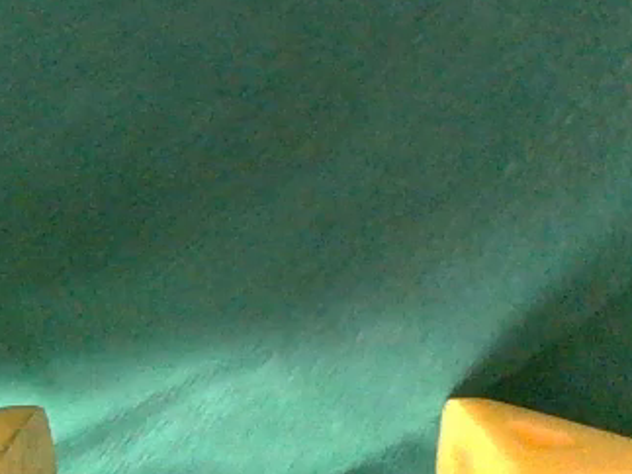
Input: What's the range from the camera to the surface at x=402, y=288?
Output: 93 mm.
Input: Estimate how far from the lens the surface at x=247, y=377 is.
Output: 98 mm.
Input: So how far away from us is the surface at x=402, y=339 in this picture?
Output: 95 mm.
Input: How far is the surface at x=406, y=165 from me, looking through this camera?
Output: 89 mm.
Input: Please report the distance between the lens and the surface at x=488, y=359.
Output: 97 mm.
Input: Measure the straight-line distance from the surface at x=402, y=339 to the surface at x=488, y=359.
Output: 11 mm.
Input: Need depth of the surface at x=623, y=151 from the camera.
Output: 86 mm.
